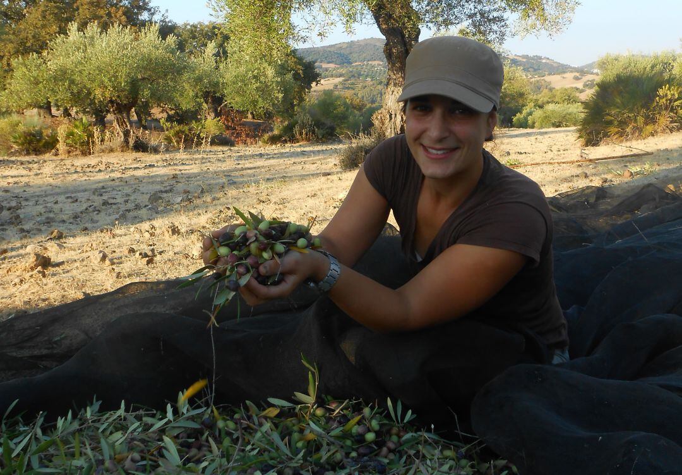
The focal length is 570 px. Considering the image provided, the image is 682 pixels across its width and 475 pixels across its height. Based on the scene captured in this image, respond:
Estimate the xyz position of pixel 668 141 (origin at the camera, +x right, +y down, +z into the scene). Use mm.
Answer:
(5802, -1690, 10172)

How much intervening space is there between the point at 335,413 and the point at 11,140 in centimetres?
1388

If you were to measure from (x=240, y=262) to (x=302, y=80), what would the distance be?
2749 cm

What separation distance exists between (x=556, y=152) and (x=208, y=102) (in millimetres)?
15981

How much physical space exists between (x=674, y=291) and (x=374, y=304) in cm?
159

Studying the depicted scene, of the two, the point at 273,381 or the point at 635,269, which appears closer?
the point at 273,381

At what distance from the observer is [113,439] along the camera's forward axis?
1.81 m

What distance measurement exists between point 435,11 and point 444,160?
8.64 metres

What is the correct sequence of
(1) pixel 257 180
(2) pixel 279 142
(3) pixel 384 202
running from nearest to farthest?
1. (3) pixel 384 202
2. (1) pixel 257 180
3. (2) pixel 279 142

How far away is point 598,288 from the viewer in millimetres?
2814

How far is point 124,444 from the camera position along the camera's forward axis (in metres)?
1.79

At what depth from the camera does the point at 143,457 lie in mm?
1748

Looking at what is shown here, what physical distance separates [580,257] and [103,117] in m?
14.1

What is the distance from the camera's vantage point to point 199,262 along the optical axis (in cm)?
478

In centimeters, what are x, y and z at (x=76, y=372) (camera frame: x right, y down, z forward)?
(-97, 50, 211)

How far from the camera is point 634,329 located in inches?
84.8

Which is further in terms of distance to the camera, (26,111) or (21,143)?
(26,111)

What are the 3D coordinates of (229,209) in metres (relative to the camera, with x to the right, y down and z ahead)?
(-1.29, -0.32, 6.66)

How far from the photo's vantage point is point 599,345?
2242mm

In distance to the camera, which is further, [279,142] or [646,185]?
[279,142]

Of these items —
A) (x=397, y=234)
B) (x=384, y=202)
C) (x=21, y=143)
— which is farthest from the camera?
(x=21, y=143)

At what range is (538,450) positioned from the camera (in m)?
1.54

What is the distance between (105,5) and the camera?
2953 cm
